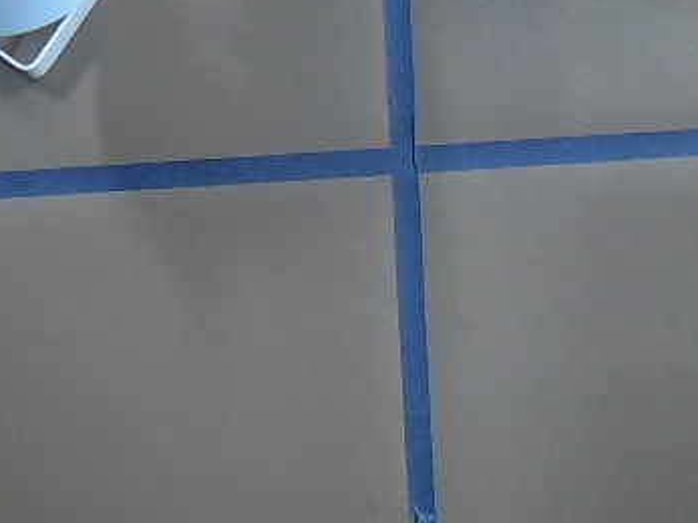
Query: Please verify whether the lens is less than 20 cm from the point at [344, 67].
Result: no
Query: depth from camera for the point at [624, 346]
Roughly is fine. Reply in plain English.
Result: That's 36 cm.
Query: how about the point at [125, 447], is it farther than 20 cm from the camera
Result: yes
